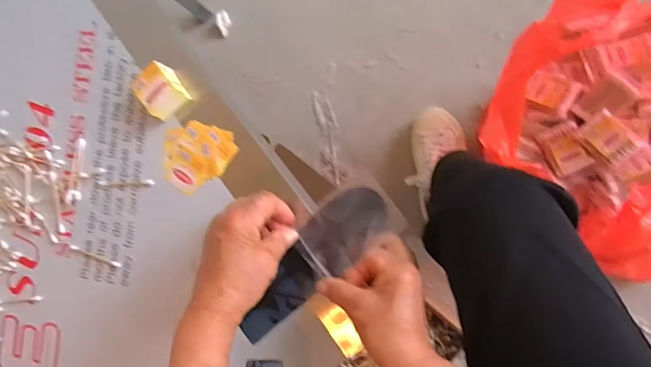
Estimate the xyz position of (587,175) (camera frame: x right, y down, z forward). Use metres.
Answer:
(0.405, -0.012, 0.656)

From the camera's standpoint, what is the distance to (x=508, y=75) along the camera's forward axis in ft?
1.688

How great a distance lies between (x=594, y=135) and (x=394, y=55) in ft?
1.281

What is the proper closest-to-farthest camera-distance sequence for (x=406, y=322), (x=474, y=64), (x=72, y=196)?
(x=406, y=322)
(x=72, y=196)
(x=474, y=64)

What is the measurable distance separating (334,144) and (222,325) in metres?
0.601

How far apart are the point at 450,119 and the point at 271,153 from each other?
45.2 centimetres

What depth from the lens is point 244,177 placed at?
437 millimetres

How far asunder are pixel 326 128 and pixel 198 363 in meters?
0.642

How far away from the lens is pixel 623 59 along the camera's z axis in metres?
0.628

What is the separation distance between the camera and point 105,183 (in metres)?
0.484

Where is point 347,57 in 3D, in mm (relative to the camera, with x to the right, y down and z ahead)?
(46, -262, 883)

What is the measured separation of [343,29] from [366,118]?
191mm

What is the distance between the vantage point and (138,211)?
1.541 feet

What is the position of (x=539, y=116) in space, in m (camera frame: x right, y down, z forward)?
(0.334, -0.104, 0.661)

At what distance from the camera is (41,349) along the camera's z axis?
49.9 centimetres

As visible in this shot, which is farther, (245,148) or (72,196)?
(72,196)

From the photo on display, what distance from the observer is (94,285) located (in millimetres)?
479

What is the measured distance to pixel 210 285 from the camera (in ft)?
1.110

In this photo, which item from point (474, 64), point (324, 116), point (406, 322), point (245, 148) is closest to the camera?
point (406, 322)

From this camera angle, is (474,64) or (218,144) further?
(474,64)

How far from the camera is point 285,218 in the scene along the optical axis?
40.5 cm

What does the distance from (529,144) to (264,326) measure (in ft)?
1.684

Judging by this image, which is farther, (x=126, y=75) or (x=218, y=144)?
(x=126, y=75)
